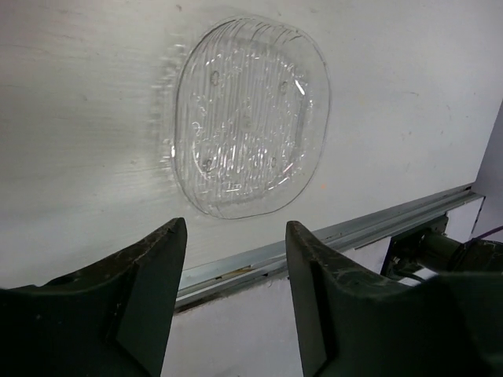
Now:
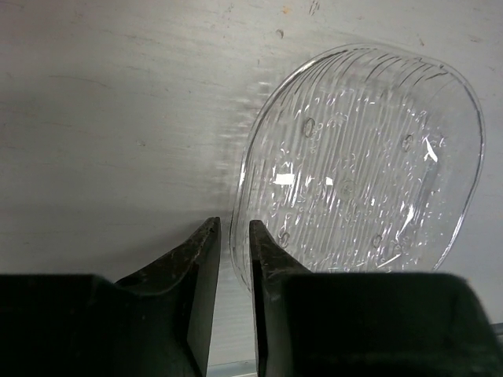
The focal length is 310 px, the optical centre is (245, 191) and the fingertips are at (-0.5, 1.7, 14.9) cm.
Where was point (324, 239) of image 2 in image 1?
[236, 163]
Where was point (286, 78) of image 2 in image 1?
[196, 41]
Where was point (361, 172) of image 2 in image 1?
[256, 110]
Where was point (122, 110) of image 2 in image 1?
[65, 72]
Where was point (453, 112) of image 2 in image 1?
[309, 64]
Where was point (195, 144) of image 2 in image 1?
[132, 96]
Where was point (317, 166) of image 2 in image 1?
[224, 106]
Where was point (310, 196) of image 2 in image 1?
[222, 130]
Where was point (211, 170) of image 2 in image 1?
[147, 115]
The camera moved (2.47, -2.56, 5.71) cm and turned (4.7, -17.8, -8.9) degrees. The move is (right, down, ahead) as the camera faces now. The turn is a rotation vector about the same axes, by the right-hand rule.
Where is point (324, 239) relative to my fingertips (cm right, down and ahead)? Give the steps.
Match in image 1: (236, 163)
Lens distortion: small
Without the rotation = (236, 163) rotated by (-4.7, 17.8, 8.9) degrees = (337, 195)
Shift in y = 195 - 239 = -44 px
Pixels from centre = 195 - 191 = 4 px
Depth = (focal length · move down - pixels from centre · move ahead) / shift = (310 · (-2.56) - 4 · 5.71) / (-44) = (-793.6 - 22.84) / (-44) = -816.44 / (-44) = 18.6 cm
Right of the camera = (x - centre x) · depth / focal length = (324 - 245) · 18.6 / 310 = 4.7 cm
Down from the camera = (y - centre y) · depth / focal length = (239 - 191) · 18.6 / 310 = 2.9 cm
From the fingertips = (right, down, depth) - fingertips = (4.7, 2.9, 18.6) - (-0.5, 1.7, 14.9) = (5.2, 1.2, 3.7) cm
Between the fingers? no
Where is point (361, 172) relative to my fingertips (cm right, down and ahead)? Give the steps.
Match in image 1: (256, 110)
Lens distortion: small
Without the rotation = (256, 110) rotated by (-4.7, 17.8, 8.9) degrees = (367, 143)
Shift in y = 143 - 172 = -29 px
Pixels from centre = 143 - 191 = -48 px
Depth = (focal length · move down - pixels from centre · move ahead) / shift = (310 · (-2.56) - (-48) · 5.71) / (-29) = (-793.6 - (-274.08)) / (-29) = -519.52 / (-29) = 17.9 cm
Right of the camera = (x - centre x) · depth / focal length = (361 - 245) · 17.9 / 310 = 6.7 cm
Down from the camera = (y - centre y) · depth / focal length = (172 - 191) · 17.9 / 310 = -1.1 cm
From the fingertips = (right, down, depth) - fingertips = (6.7, -1.1, 17.9) - (-0.5, 1.7, 14.9) = (7.2, -2.8, 3.0) cm
Between the fingers? no
